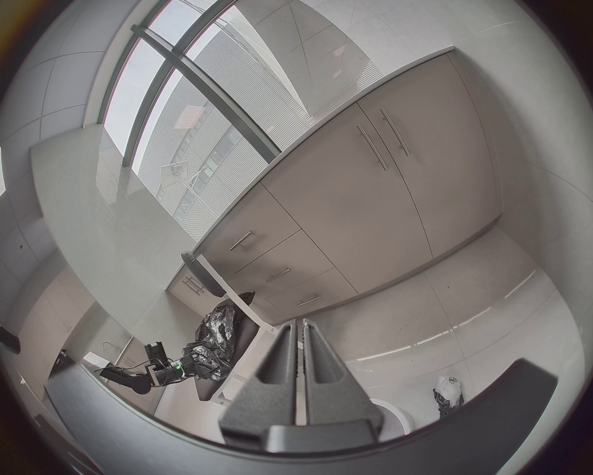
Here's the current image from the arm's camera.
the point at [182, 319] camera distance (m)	1.022
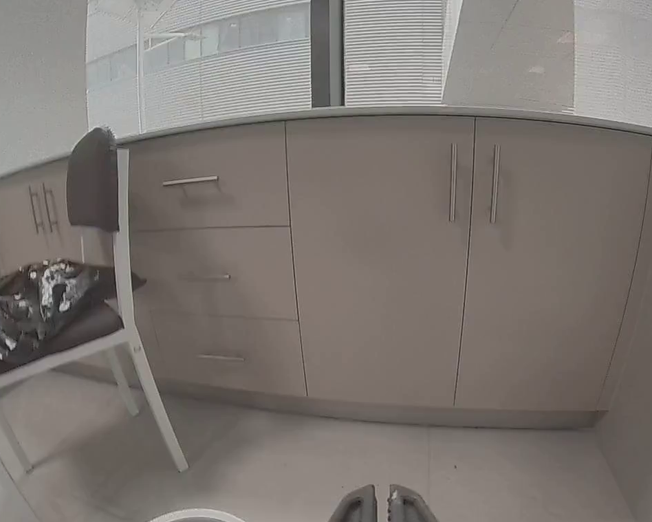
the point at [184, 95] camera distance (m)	1.304
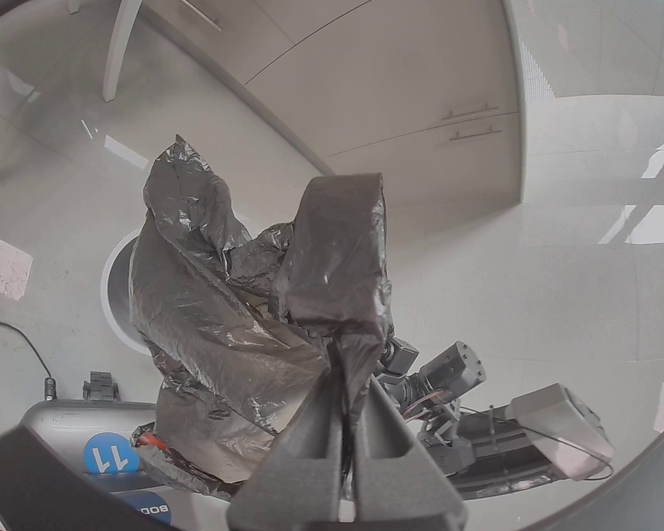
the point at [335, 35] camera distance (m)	0.374
